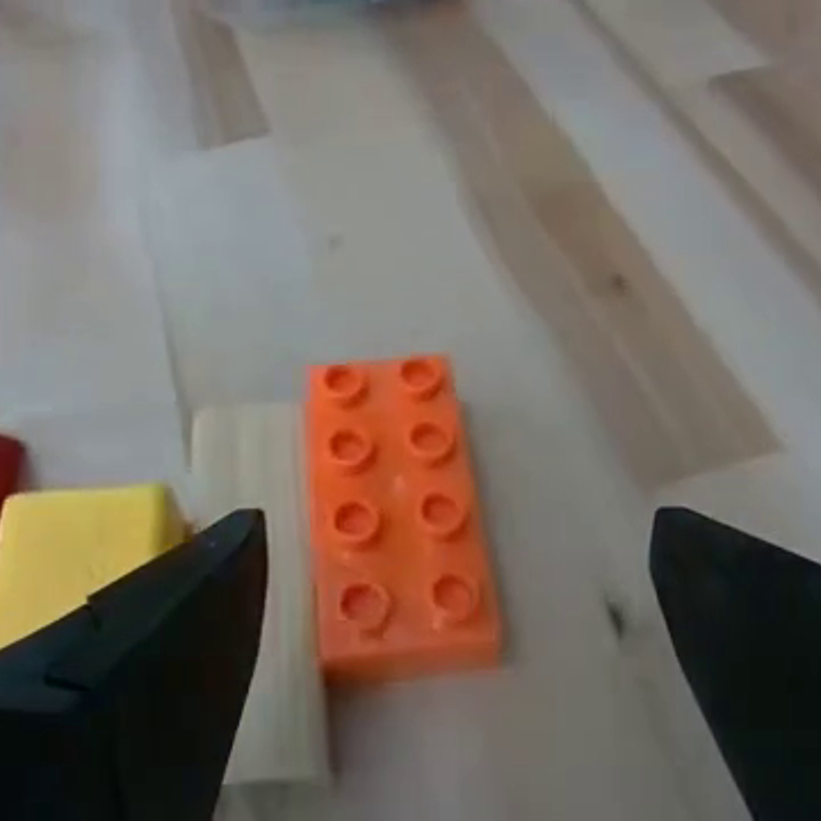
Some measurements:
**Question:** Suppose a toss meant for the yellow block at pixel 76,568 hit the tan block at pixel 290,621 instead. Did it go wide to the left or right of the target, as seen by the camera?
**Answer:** right

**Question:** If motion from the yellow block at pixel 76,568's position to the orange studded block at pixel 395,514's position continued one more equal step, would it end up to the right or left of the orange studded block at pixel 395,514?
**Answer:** right

